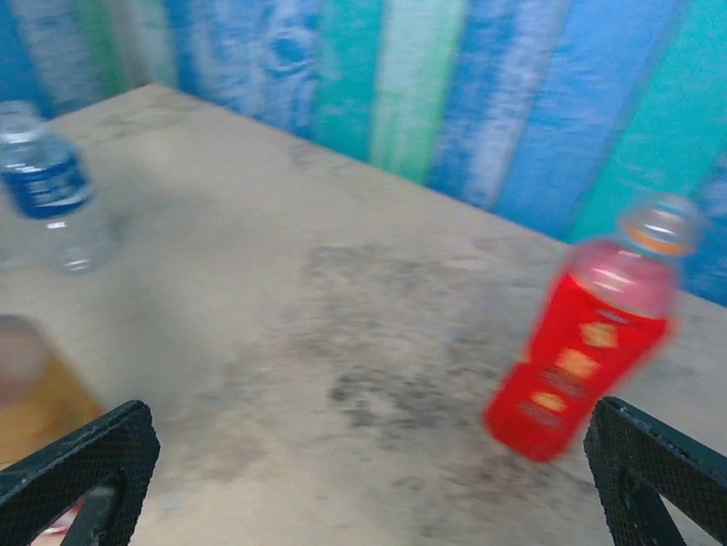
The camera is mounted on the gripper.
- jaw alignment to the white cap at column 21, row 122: 27 centimeters left and 2 centimeters up.
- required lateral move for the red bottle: Right.
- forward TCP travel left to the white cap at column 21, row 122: 29 centimeters.
